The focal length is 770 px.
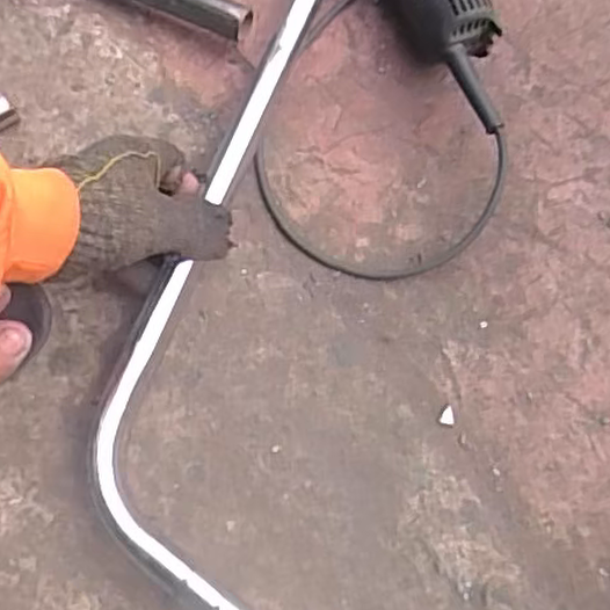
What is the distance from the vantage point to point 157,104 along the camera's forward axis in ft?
1.866

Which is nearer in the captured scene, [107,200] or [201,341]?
[107,200]

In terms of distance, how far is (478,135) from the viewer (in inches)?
22.43

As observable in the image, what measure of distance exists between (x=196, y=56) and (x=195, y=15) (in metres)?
0.037

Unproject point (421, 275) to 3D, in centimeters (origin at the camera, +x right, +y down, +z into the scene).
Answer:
(8.3, -2.1, 54.6)

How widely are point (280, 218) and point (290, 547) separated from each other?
22.4 cm

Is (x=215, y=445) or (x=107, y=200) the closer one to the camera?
(x=107, y=200)

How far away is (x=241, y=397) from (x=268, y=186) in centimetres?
15.4

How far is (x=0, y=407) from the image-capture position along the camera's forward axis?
52.2 centimetres

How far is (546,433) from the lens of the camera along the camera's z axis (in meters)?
0.521

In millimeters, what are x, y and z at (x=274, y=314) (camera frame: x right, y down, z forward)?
(-21, 6, 537)

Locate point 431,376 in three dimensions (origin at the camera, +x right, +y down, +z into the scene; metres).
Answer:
(0.087, 0.048, 0.530)

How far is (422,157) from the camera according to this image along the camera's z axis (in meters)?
0.568

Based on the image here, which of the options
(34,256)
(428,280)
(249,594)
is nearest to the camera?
(34,256)

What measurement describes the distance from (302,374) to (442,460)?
0.357 ft

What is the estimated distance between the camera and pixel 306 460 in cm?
51.3

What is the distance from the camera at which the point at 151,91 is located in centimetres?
57.5

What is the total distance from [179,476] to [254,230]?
0.175 m

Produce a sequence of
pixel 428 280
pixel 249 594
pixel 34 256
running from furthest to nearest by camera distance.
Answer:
pixel 428 280
pixel 249 594
pixel 34 256

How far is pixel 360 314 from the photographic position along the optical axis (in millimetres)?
539

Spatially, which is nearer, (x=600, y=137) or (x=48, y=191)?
(x=48, y=191)

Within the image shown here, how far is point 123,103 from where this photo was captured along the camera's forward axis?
57.0 cm

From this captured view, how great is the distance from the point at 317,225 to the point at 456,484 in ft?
0.660
